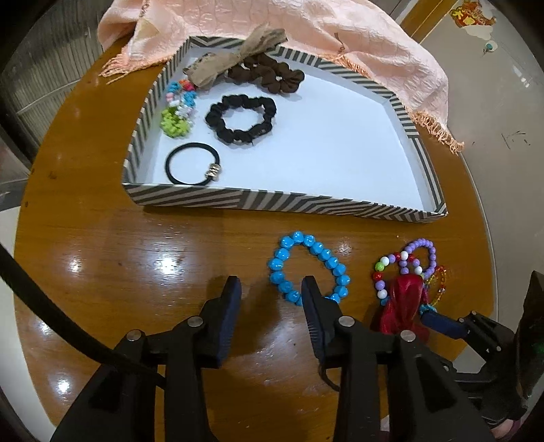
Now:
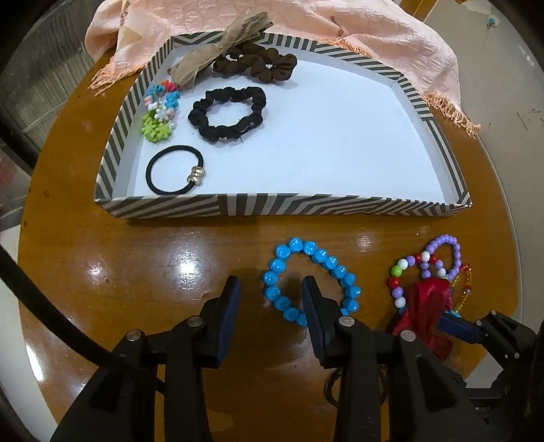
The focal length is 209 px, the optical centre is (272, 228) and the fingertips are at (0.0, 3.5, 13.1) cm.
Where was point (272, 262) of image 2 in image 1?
[278, 251]
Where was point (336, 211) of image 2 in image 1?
[331, 211]
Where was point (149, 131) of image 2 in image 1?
[169, 126]
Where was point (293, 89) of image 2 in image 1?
[298, 102]
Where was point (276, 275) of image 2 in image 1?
[282, 262]
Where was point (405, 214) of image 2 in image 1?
[388, 218]
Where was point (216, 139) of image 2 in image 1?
[230, 141]
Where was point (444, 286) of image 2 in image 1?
[420, 282]
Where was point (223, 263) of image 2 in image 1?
[234, 251]
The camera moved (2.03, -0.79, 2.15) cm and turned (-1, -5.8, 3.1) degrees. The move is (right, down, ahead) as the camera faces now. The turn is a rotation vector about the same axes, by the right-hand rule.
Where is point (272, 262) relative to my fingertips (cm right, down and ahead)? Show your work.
In image 1: (278, 251)
Lens distortion: small
Without the rotation = (278, 251) rotated by (1, 5.8, -3.1) degrees = (300, 247)
Shift in x = 300 - 272 = 28 px
Pixels from centre = 300 - 272 = 28 px
Depth = (focal length · move right - pixels from centre · move ahead) / shift = (209 · 2.03 - 28 · 2.15) / 28 = (424.27 - 60.2) / 28 = 364.07 / 28 = 13.0 cm
Right of the camera = (x - centre x) · depth / focal length = (272 - 272) · 13.0 / 209 = 0.0 cm
Down from the camera = (y - centre y) · depth / focal length = (262 - 228) · 13.0 / 209 = 2.1 cm
From the fingertips = (right, down, depth) - fingertips = (0.0, 2.1, 13.0) - (0.0, 3.5, 13.1) = (0.0, -1.4, -0.1) cm
Between the fingers? maybe
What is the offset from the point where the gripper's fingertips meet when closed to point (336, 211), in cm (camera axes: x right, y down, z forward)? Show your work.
In image 1: (331, 211)
Lens distortion: small
Without the rotation = (331, 211) rotated by (1, 5.8, -3.1) degrees = (354, 203)
Shift in x = 354 - 336 = 18 px
Pixels from centre = 354 - 272 = 82 px
Depth = (focal length · move right - pixels from centre · move ahead) / shift = (209 · 2.03 - 82 · 2.15) / 18 = (424.27 - 176.3) / 18 = 247.97 / 18 = 13.8 cm
Right of the camera ≈ 4.4 cm
Down from the camera ≈ -1.2 cm
From the fingertips = (right, down, depth) - fingertips = (4.4, -1.2, 13.8) - (0.0, 3.5, 13.1) = (4.4, -4.7, 0.7) cm
Between the fingers? no
